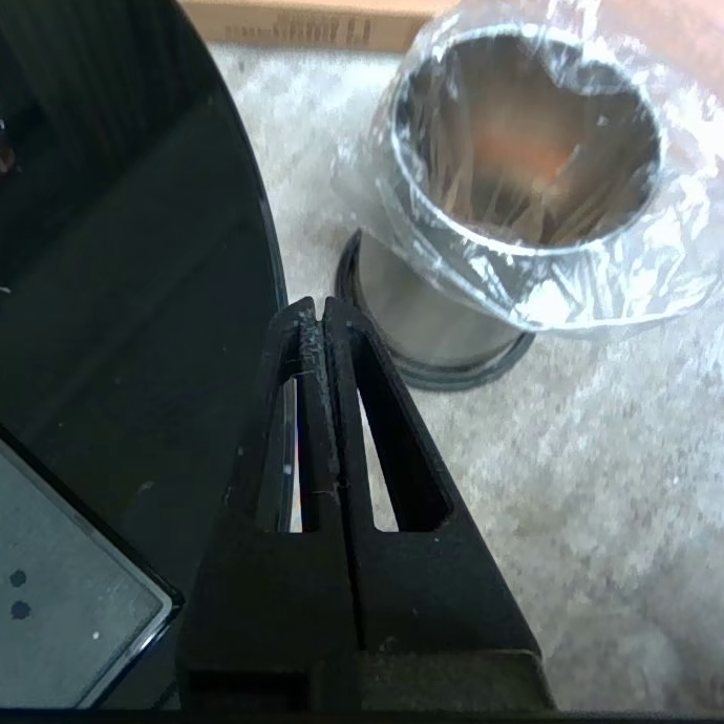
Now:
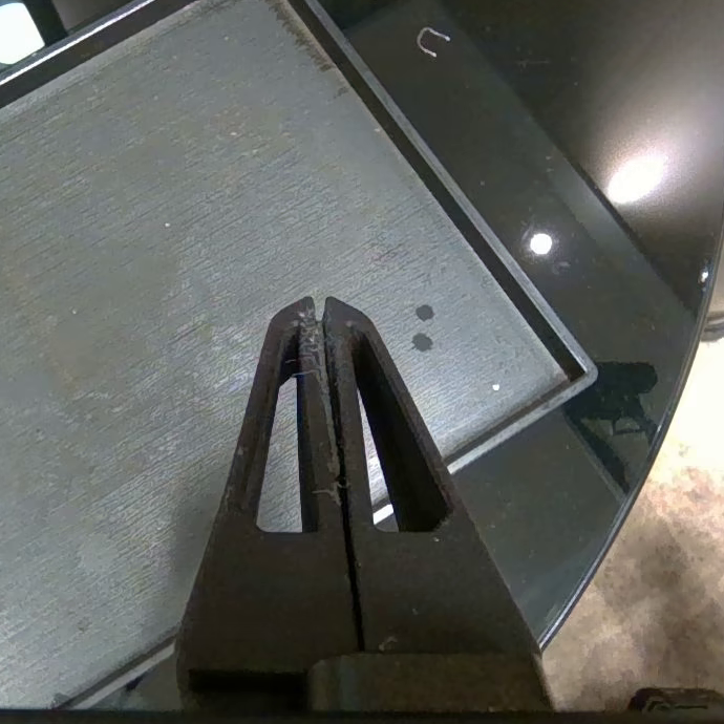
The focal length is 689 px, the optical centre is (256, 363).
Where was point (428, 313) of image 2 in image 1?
[21, 578]
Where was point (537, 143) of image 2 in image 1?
[105, 370]
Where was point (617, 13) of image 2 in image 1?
[157, 223]
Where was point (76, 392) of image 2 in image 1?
out of view
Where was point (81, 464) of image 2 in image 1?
out of view
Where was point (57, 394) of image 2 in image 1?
out of view
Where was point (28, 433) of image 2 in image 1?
out of view
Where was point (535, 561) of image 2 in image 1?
out of view
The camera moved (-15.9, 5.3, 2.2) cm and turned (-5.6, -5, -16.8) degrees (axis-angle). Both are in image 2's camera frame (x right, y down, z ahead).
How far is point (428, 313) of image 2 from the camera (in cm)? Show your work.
Match in image 1: (21, 578)
Lens distortion: small
Corrected for the turn = (21, 578) rotated by (5.6, 5, 16.8) degrees = (50, 438)
Shift in x = 50 − 428 = -378 px
Pixels from centre = 50 − 256 = -206 px
Depth = (focal length × move right − pixels from centre × move ahead) / shift = (689 × (-15.9) − (-206) × 2.2) / (-378) = (-10955.1 − (-453.2)) / (-378) = -10501.9 / (-378) = 27.8 cm
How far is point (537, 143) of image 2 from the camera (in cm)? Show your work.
Match in image 1: (105, 370)
Lens distortion: small
Corrected for the turn = (105, 370) rotated by (5.6, 5, 16.8) degrees = (180, 269)
Shift in x = 180 − 537 = -357 px
Pixels from centre = 180 − 256 = -76 px
Depth = (focal length × move right − pixels from centre × move ahead) / shift = (689 × (-15.9) − (-76) × 2.2) / (-357) = (-10955.1 − (-167.2)) / (-357) = -10787.9 / (-357) = 30.2 cm
